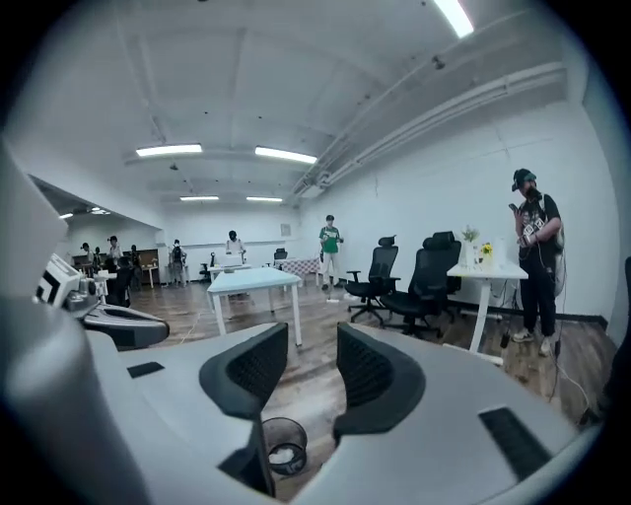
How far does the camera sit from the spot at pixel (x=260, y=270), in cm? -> I'd say 199 centimeters.
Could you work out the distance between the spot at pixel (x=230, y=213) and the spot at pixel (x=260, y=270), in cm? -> That's roughly 455 centimeters.
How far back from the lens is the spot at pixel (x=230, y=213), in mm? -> Depth: 5351 millimeters.
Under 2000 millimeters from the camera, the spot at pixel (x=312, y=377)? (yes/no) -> Yes
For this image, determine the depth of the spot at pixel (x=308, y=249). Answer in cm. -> Its depth is about 592 centimeters.
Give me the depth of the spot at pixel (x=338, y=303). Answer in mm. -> Estimated at 2562 millimeters.
